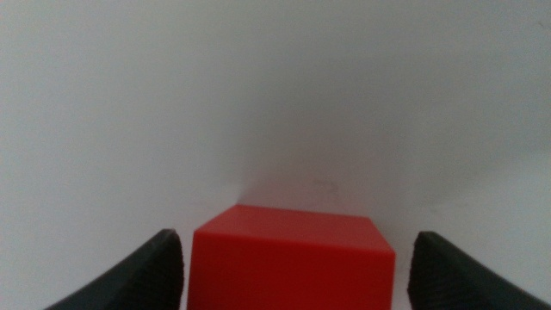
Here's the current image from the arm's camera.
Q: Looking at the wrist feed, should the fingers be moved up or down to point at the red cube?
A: up
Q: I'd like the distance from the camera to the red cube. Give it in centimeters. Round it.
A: roughly 10 centimeters
